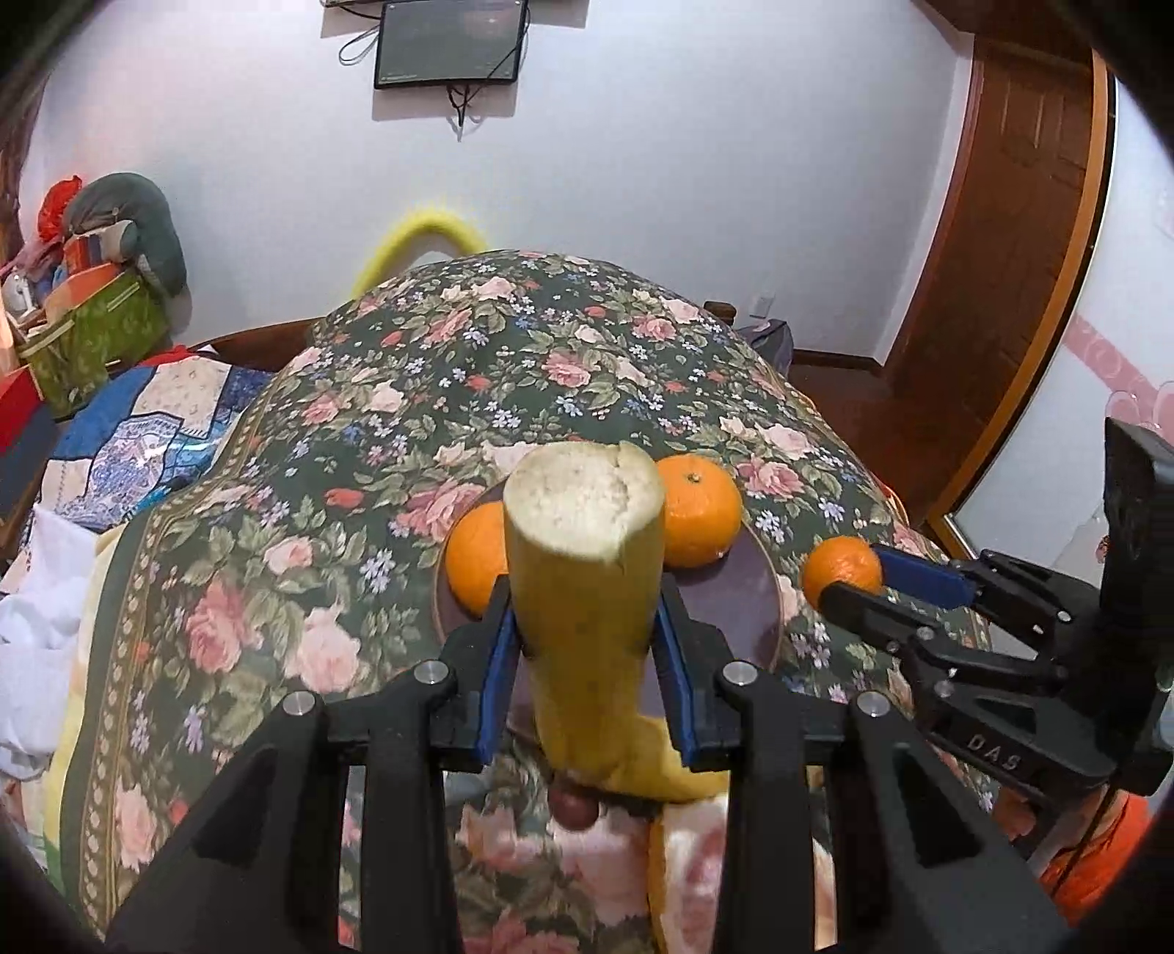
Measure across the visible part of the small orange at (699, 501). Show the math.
Actual size ≈ 6.2 cm
Edges: (696, 456), (705, 563)
Apparent size = sqrt((705 - 696)^2 + (563 - 456)^2) = 107 px
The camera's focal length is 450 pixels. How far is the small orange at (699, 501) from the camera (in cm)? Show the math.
Distance from the camera = focal length * actual size / apparent size = 450 * 6.2 / 107 = 26.1 cm
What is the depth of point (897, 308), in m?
1.765
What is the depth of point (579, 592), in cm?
8.1
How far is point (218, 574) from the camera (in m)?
0.194
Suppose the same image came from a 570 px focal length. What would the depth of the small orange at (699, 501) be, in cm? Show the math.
Distance from the camera = focal length * actual size / apparent size = 570 * 6.2 / 107 = 33.0 cm
